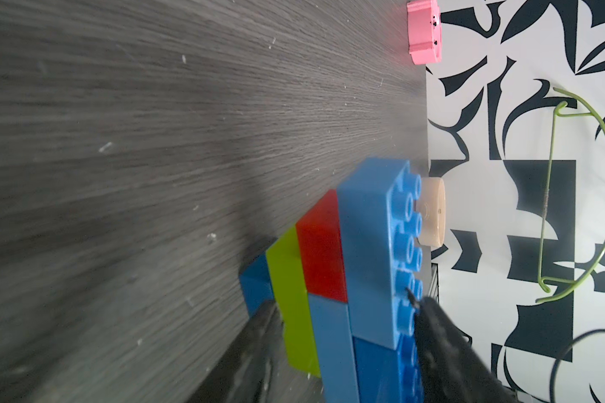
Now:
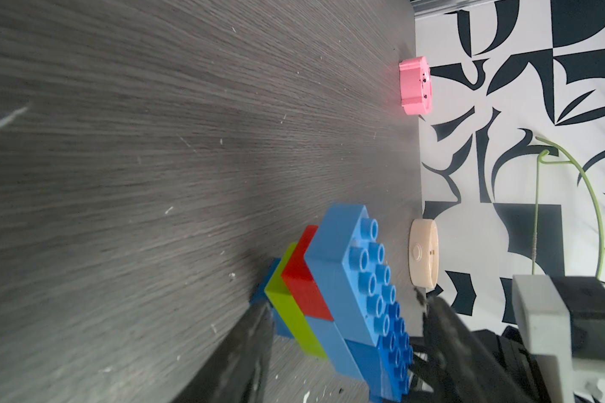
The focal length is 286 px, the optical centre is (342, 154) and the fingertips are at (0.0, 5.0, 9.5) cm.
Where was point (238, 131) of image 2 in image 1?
[208, 48]
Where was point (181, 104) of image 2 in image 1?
out of view
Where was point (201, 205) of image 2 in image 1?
[159, 144]
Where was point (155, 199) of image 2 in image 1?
[79, 129]
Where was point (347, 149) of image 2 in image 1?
[351, 93]
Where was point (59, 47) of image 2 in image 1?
out of view
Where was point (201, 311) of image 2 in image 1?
[169, 281]
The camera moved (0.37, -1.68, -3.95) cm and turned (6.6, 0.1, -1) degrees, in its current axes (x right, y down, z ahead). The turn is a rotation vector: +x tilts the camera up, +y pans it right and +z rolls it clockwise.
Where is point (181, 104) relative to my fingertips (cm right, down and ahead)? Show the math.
In image 1: out of view, so can't triangulate
Estimated depth ≈ 13.7 cm
Right of the camera ≈ -7.8 cm
Down from the camera ≈ -2.2 cm
Offset = (right, down, depth) - fingertips = (-7.8, -2.2, 13.7) - (0.0, 5.0, 9.5) = (-7.8, -7.2, 4.2) cm
Between the fingers? no
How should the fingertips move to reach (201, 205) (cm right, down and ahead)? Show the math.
In image 1: (159, 144)
Lens distortion: small
With the camera's turn undone = (159, 144) rotated by (-6.6, -0.1, 1) degrees = (158, 174)
Disparity in x = 158 - 201 = -43 px
Pixels from centre = 158 - 342 = -184 px
Depth = (focal length · move right - pixels from centre · move ahead) / disparity = (286 · 0.37 - (-184) · (-3.95)) / (-43) = (105.82 - 726.8) / (-43) = -620.98 / (-43) = 14.4 cm
Right of the camera = (x - centre x) · depth / focal length = (201 - 342) · 14.4 / 286 = -7.1 cm
Down from the camera = (y - centre y) · depth / focal length = (205 - 154) · 14.4 / 286 = 2.6 cm
Offset = (right, down, depth) - fingertips = (-7.1, 2.6, 14.4) - (0.0, 5.0, 9.5) = (-7.1, -2.4, 4.9) cm
Between the fingers? no
